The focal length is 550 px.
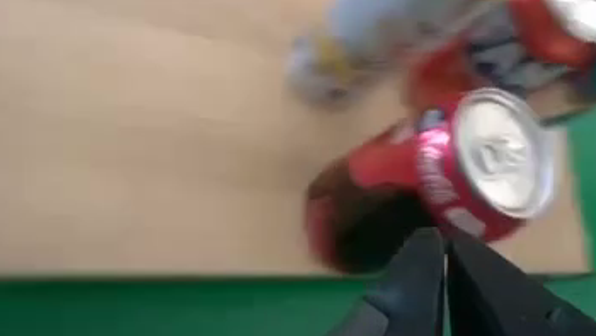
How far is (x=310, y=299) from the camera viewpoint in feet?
1.12

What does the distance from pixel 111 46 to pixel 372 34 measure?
0.415ft

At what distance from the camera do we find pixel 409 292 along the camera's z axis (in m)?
0.07

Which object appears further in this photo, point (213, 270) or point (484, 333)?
point (213, 270)

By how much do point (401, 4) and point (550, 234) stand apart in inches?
9.57

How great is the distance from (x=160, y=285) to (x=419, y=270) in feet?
0.81

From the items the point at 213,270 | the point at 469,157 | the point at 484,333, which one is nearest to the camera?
the point at 484,333

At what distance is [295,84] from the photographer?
323mm

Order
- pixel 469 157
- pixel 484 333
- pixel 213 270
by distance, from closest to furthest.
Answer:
pixel 484 333 < pixel 469 157 < pixel 213 270

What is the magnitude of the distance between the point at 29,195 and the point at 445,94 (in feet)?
0.73

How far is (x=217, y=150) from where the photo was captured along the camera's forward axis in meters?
0.29

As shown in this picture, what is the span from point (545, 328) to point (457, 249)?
1.13 inches

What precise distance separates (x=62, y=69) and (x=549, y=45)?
23.5 cm

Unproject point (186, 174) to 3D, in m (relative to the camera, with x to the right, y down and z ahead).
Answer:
(-0.053, 0.003, 0.282)

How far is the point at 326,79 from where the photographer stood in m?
0.30

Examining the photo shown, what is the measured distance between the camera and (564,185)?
41.3 centimetres

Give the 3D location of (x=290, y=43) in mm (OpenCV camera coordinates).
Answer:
(-3, -74, 332)

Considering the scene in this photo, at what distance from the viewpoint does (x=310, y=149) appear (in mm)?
317

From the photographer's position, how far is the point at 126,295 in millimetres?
298

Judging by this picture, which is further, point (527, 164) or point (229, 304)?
point (229, 304)

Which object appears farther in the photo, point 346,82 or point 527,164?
point 346,82

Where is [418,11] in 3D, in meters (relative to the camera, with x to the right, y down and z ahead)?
(0.052, -0.068, 0.234)

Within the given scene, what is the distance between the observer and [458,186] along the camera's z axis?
199 mm
